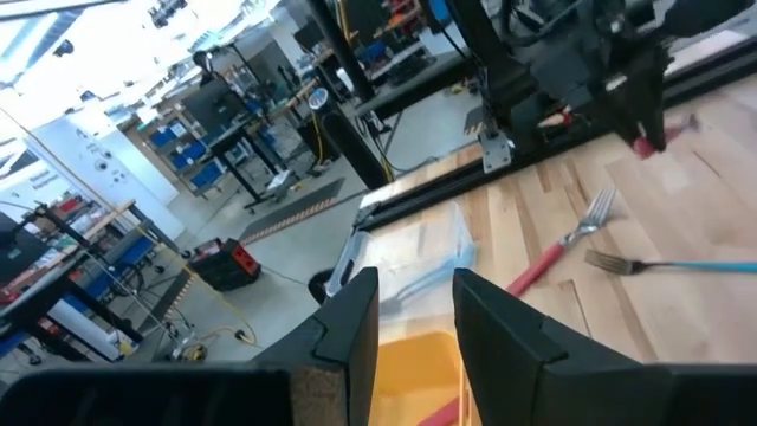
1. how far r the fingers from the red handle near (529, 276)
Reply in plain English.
Measured at the fingertips, my distance to the red handle near (529, 276) is 38.9 centimeters.
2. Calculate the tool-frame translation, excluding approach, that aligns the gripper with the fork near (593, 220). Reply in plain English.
The sideways and vertical offset from the gripper's axis to the fork near (593, 220) is 25.1 centimeters to the right and 11.1 centimeters down.
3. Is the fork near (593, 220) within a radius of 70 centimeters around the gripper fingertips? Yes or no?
yes
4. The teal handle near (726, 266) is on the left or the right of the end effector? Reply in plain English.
In this image, the teal handle near (726, 266) sits on the gripper's right.
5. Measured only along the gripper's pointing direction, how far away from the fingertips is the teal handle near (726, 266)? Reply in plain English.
Along the tool axis, the teal handle near (726, 266) sits beyond the tool tip by 21.1 centimeters.
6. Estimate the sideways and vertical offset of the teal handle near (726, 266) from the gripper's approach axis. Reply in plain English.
To center the teal handle near (726, 266) on the tool axis, the gripper moves 30.1 centimeters to the right and 10.4 centimeters down.
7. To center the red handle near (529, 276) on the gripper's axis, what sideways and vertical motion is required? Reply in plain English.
To center the red handle near (529, 276) on the tool axis, the gripper moves 16.5 centimeters to the right and 16.8 centimeters down.
